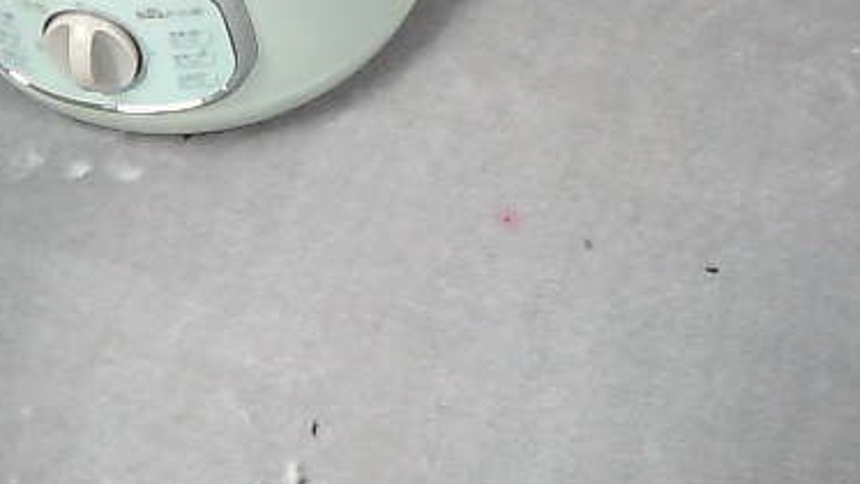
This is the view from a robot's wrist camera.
The pot at (215,14) to the knob at (91,49), how far?
5.2 centimeters

How wide should I open the fingers to get around the knob?
4.1 centimeters

Depth reading at the pot?
41.0 centimeters

